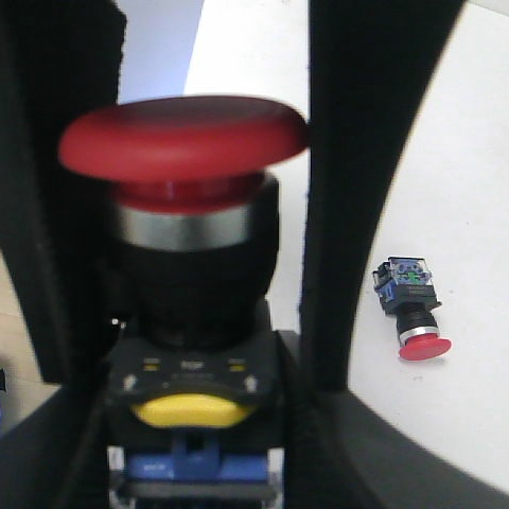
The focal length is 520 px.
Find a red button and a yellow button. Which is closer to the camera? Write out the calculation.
Red button: at (422, 347), depth ≈ 38.5 cm
Yellow button: at (177, 410), depth ≈ 8.3 cm
Compare the depths: 8.3 < 38.5
Answer: yellow button
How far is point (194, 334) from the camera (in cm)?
8.8
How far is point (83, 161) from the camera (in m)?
0.076
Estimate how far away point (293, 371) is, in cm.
9.3
